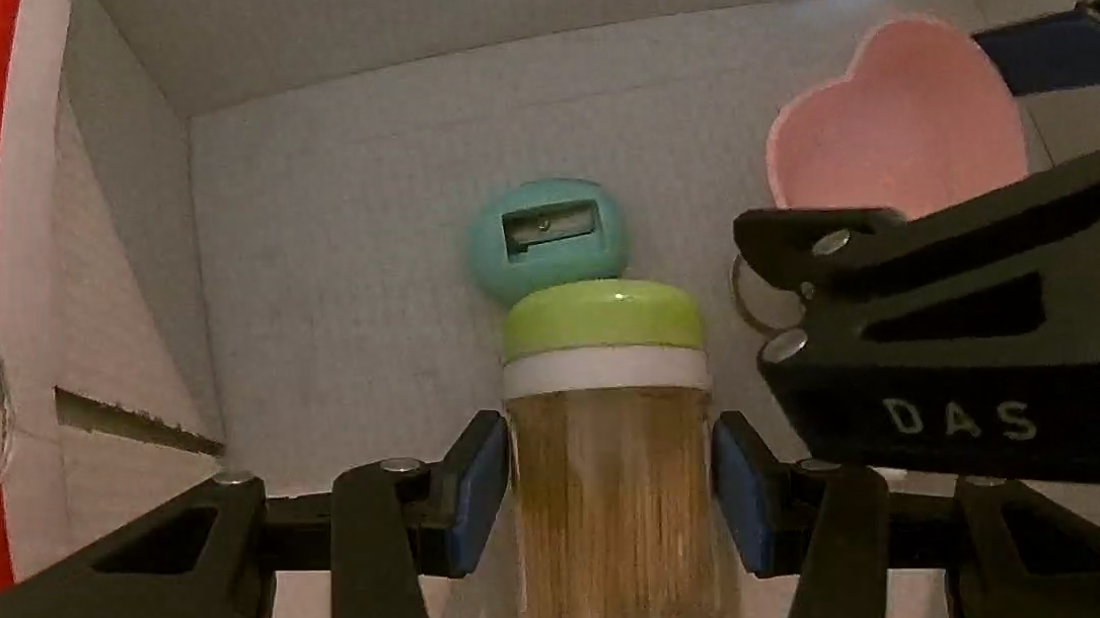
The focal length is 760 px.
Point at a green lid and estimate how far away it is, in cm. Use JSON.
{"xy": [575, 315], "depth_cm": 14.7}
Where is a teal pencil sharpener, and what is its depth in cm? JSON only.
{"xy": [546, 233], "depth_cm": 18.3}
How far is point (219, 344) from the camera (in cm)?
18.2
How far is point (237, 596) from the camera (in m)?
0.068
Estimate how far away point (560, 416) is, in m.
0.140
